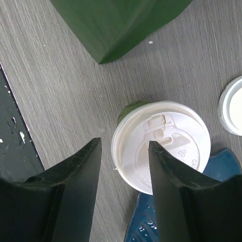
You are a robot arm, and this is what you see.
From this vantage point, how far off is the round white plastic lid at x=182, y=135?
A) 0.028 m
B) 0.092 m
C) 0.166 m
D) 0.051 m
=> C
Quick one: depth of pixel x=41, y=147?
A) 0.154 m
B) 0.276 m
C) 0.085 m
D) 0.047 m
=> B
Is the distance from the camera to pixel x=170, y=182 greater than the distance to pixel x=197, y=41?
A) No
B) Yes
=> A
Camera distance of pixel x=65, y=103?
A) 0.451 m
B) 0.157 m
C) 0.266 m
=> C
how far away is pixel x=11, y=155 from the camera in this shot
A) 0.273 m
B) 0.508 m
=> A
